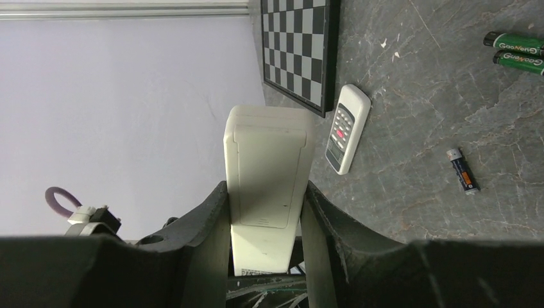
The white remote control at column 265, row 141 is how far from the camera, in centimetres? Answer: That's 10.7 centimetres.
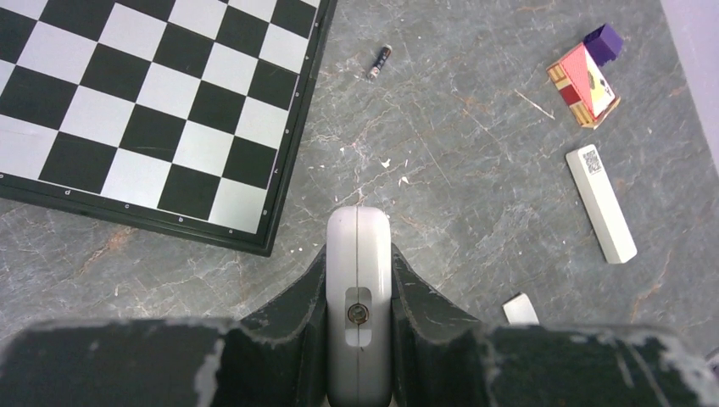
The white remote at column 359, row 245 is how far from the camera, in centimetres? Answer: That's 9.0 centimetres.
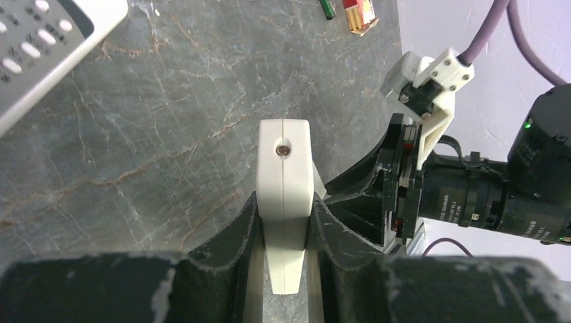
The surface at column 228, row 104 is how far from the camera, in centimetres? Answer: That's 22.7 centimetres.
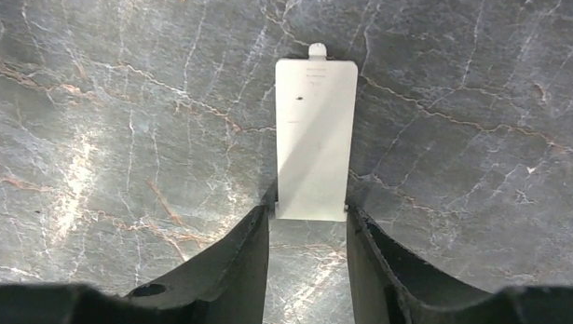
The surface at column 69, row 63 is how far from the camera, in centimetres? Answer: That's 12.6 centimetres.
